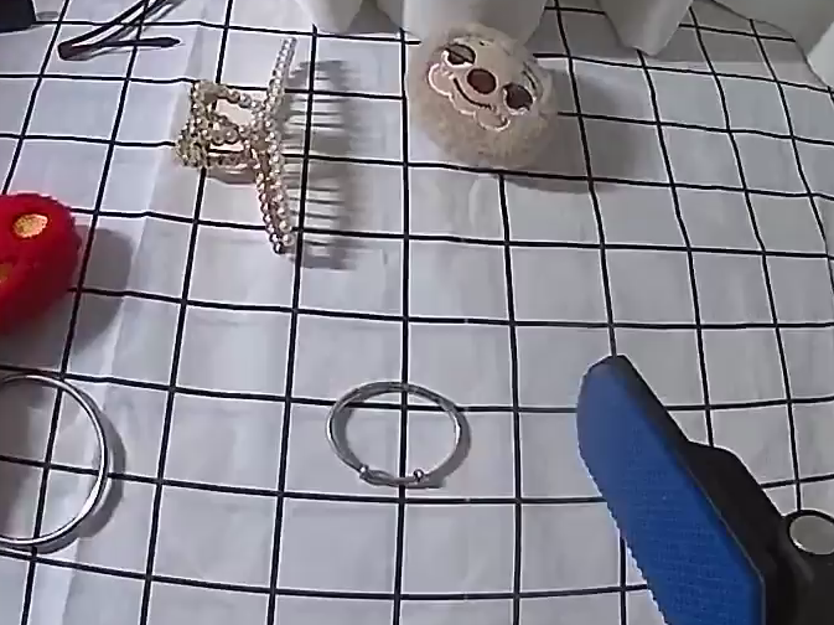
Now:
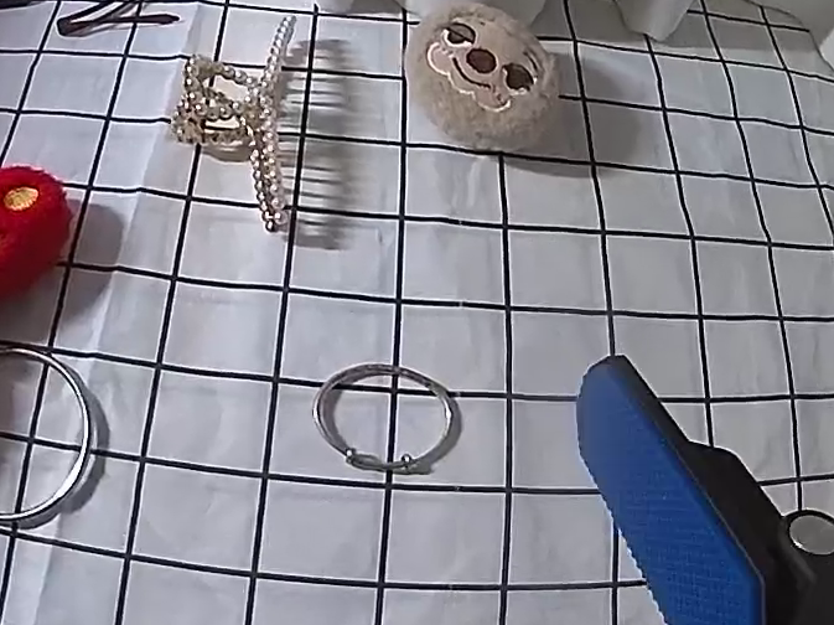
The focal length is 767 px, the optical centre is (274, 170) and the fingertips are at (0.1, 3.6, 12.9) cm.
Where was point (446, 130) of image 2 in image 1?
[448, 149]
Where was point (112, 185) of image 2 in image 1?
[119, 210]
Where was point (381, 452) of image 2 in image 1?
[393, 467]
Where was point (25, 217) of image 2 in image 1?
[35, 244]
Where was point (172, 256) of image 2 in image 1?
[181, 279]
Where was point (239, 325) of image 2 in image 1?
[250, 346]
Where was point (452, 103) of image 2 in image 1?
[454, 123]
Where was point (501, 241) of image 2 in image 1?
[503, 257]
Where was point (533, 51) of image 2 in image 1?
[531, 70]
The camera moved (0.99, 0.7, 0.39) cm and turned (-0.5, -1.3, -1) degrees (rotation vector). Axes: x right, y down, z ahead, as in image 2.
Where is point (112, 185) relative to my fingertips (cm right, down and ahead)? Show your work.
Match in image 1: (119, 210)
Lens distortion: small
Corrected for the turn = (119, 210) rotated by (0.5, 1.3, 1) degrees = (136, 201)
Shift in x = 136 − 112 = 24 px
Pixels from centre = 136 − 274 = -138 px
Depth = (focal length × move right − pixels from centre × move ahead) ÷ shift = (767 × 0.99 − (-138) × 0.39) ÷ 24 = (759.33 − (-53.82)) ÷ 24 = 813.15 ÷ 24 = 33.9 cm
Right of the camera = (x − centre x) × depth ÷ focal length = (112 − 274) × 33.9 ÷ 767 = -7.2 cm
Down from the camera = (y − centre y) × depth ÷ focal length = (185 − 170) × 33.9 ÷ 767 = 0.7 cm
From the fingertips = (right, down, depth) − fingertips = (-7.2, 0.7, 33.9) − (0.1, 3.6, 12.9) = (-7.3, -2.9, 21.0) cm
Between the fingers? no
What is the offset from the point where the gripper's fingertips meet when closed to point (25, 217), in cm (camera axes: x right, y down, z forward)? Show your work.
Match in image 1: (35, 244)
Lens distortion: small
Corrected for the turn = (35, 244) rotated by (0.5, 1.3, 1) degrees = (53, 233)
Shift in x = 53 − 25 = 28 px
Pixels from centre = 53 − 274 = -221 px
Depth = (focal length × move right − pixels from centre × move ahead) ÷ shift = (767 × 0.99 − (-221) × 0.39) ÷ 28 = (759.33 − (-86.19)) ÷ 28 = 845.52 ÷ 28 = 30.2 cm
Right of the camera ≈ -10.2 cm
Down from the camera ≈ 1.9 cm
From the fingertips = (right, down, depth) − fingertips = (-10.2, 1.9, 30.2) − (0.1, 3.6, 12.9) = (-10.3, -1.7, 17.3) cm
Between the fingers? no
